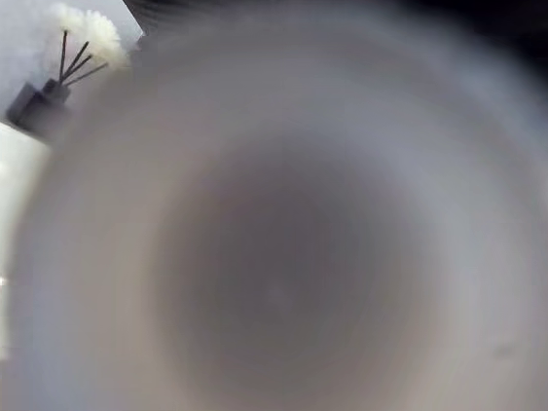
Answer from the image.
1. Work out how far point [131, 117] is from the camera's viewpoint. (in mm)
74 mm.
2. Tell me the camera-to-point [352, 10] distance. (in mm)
64 mm.
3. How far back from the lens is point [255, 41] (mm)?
66 mm.
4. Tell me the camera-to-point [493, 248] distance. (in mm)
61 mm.
